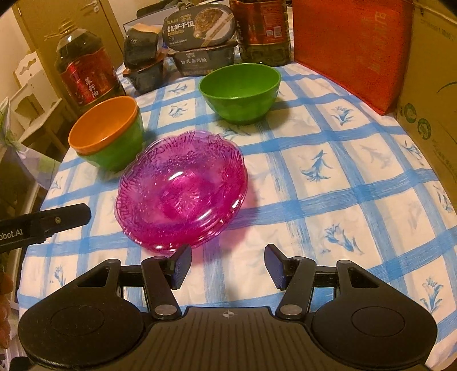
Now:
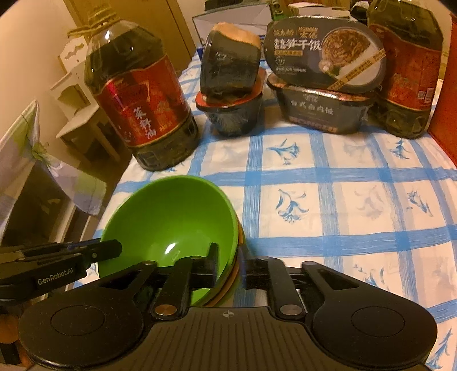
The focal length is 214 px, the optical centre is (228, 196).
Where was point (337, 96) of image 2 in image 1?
[206, 48]
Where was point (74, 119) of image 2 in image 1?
[29, 127]
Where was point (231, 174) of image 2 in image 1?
[144, 108]
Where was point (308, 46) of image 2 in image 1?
[186, 25]
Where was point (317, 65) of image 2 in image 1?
[192, 35]
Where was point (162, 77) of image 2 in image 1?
[101, 59]
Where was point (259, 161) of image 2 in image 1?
[161, 97]
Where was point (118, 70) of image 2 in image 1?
[76, 56]
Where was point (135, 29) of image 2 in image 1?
[86, 33]
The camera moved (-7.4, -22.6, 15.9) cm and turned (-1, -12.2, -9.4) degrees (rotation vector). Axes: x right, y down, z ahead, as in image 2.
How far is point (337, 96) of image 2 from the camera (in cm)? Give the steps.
Same point in image 1: (206, 48)
Lens distortion: too large to triangulate
Estimated depth ~ 28.2 cm
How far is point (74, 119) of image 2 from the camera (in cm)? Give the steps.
Same point in image 1: (29, 127)
Lens distortion: too large to triangulate
Estimated depth ~ 115.4 cm
